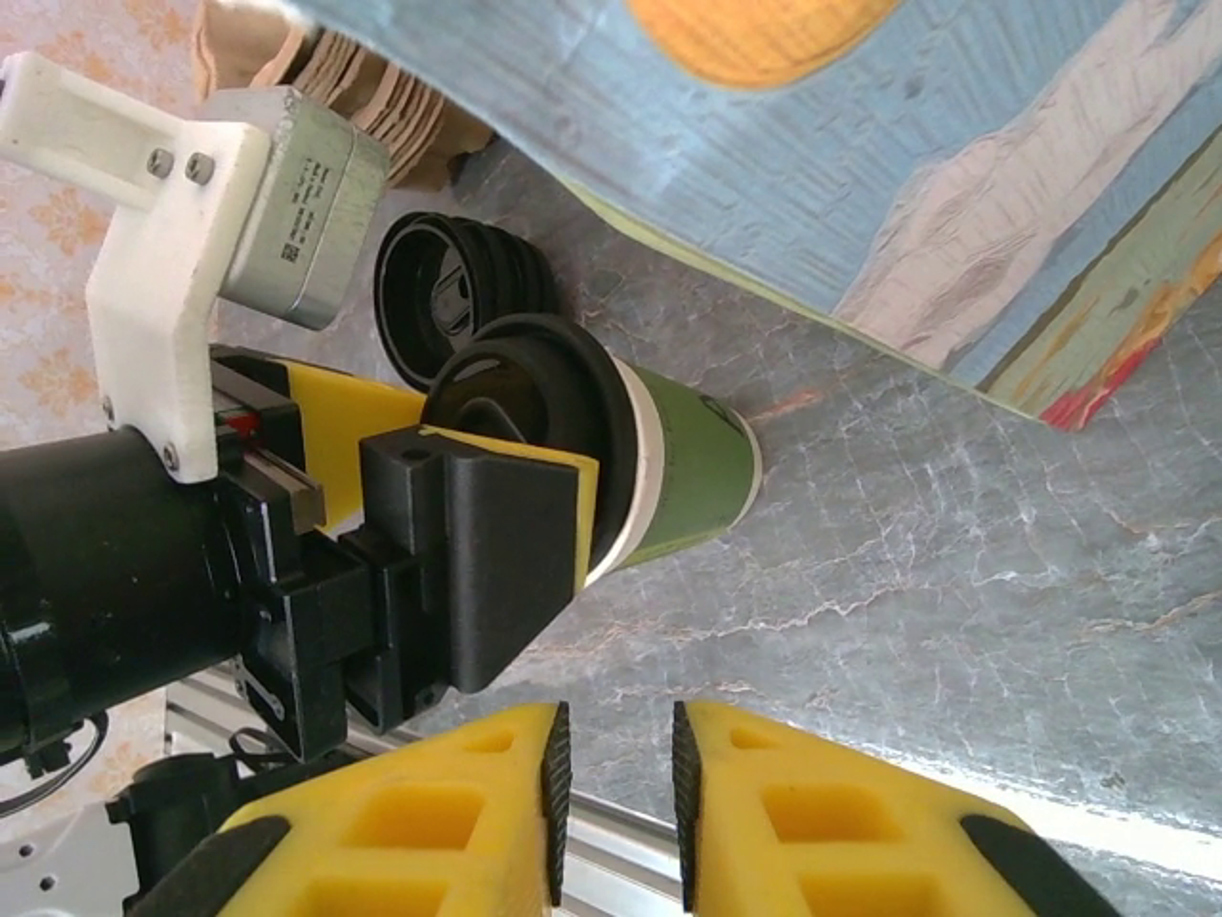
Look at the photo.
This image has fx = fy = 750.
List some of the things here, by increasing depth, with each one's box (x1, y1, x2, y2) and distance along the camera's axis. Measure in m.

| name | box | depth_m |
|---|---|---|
| painted canvas | [298, 0, 1222, 428] | 0.100 |
| green paper cup | [588, 359, 762, 583] | 0.261 |
| stack of black lids | [374, 212, 559, 392] | 0.390 |

